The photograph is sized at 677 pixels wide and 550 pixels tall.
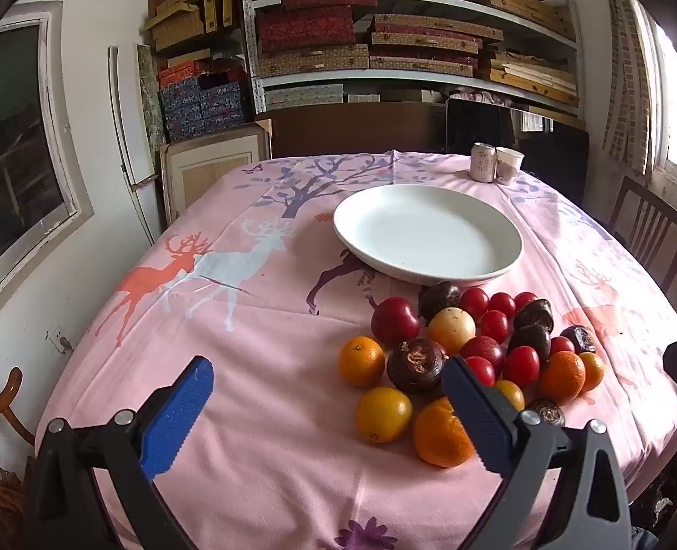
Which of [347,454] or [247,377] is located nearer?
[347,454]

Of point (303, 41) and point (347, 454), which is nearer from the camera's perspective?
point (347, 454)

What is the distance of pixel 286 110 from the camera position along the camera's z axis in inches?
47.62

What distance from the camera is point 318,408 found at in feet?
0.611

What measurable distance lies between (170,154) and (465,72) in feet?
5.308

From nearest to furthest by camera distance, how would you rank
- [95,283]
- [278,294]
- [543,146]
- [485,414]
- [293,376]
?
[485,414], [293,376], [278,294], [95,283], [543,146]

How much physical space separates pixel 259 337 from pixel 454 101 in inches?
53.15

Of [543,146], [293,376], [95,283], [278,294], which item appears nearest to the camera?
[293,376]

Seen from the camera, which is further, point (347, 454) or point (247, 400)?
point (247, 400)

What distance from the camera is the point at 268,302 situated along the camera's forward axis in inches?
11.39

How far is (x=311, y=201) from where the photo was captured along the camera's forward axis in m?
0.502

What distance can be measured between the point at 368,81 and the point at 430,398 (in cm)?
151.6

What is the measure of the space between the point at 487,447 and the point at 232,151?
147.4cm

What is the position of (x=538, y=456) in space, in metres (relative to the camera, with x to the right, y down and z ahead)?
(0.049, 0.043, 0.044)

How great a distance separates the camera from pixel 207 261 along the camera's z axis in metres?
0.354

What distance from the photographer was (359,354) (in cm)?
19.1

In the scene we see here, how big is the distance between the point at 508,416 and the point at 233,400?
0.628 ft

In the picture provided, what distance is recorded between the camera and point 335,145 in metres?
1.288

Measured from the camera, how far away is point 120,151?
3.221ft

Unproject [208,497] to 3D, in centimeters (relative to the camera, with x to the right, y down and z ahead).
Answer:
(-8.1, 14.1, 12.1)

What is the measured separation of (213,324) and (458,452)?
23.8 centimetres

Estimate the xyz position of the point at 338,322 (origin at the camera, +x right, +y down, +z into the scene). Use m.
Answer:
(0.001, 0.045, 0.263)

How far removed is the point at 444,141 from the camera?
4.003ft
